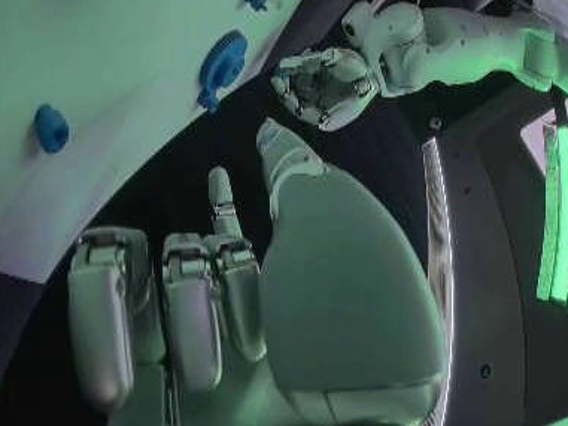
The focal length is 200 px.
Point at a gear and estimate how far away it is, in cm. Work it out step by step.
Pixel: (219, 67)
Endpoints: (197, 102), (242, 36)
Span in pixels = √((242 - 197)² + (102 - 36)²) = 80 px
Real span ≈ 7.8 cm
Distance from the camera = focal length · real span / span in pixels = 200 · 7.8 / 80 = 19.5 cm
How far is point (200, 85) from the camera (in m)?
0.196
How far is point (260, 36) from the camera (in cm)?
22.6
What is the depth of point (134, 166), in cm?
18.1
